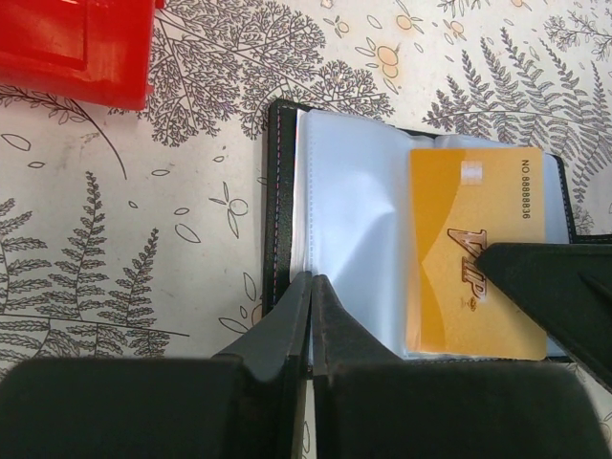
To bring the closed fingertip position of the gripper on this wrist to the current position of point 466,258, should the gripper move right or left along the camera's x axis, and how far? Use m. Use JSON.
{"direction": "right", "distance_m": 0.061}

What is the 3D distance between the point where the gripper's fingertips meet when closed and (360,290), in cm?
1.9

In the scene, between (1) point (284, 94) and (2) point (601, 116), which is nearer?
(1) point (284, 94)

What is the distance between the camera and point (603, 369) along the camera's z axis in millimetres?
133

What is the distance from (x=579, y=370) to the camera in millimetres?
190

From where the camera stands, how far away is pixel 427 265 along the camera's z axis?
0.164m

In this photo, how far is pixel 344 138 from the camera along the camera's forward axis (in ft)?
0.532

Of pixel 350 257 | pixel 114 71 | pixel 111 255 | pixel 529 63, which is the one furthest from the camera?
pixel 529 63

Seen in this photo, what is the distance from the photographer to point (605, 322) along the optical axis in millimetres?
137

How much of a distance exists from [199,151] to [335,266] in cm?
6.5

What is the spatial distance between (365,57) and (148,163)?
108 millimetres

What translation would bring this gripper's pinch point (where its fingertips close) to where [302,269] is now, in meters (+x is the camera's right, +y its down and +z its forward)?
(-0.004, -0.006, 0.002)

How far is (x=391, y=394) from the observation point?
1.24 inches

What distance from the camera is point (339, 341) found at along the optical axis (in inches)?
3.41

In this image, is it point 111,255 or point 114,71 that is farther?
point 111,255

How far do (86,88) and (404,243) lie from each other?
120mm

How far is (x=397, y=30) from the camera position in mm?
197

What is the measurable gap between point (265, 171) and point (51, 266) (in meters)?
0.078

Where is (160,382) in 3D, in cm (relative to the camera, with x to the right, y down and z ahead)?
(-1.2, 1.2, 3.3)

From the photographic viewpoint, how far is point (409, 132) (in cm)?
18.7

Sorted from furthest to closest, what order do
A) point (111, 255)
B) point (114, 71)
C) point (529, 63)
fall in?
point (529, 63) → point (111, 255) → point (114, 71)

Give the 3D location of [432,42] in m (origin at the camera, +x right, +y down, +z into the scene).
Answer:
(0.064, -0.094, 0.204)

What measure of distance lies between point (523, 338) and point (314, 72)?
0.137m

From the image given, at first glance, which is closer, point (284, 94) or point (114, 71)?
point (114, 71)

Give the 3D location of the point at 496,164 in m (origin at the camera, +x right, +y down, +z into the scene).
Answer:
(0.076, -0.026, 0.161)

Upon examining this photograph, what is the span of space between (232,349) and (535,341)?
0.125 meters

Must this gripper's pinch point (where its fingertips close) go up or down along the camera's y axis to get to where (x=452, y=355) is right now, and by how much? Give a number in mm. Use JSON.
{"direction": "down", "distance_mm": 29}
